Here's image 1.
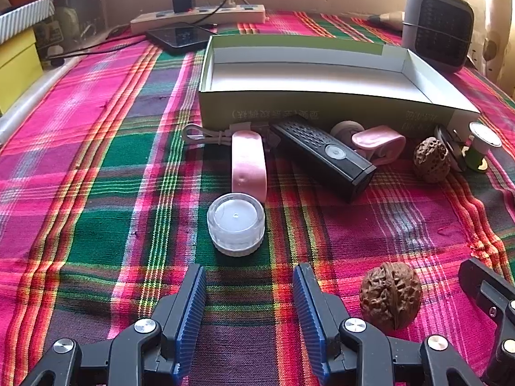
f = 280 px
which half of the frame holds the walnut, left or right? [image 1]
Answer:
right
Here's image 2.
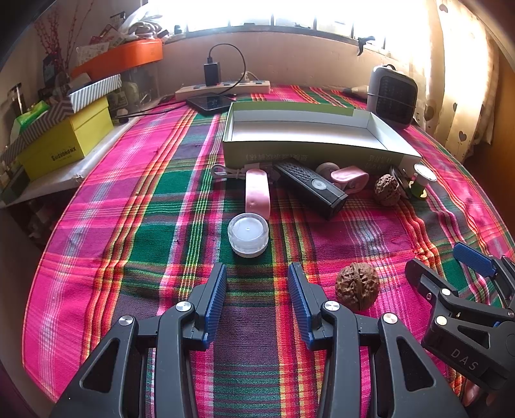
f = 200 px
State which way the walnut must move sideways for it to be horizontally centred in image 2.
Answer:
left
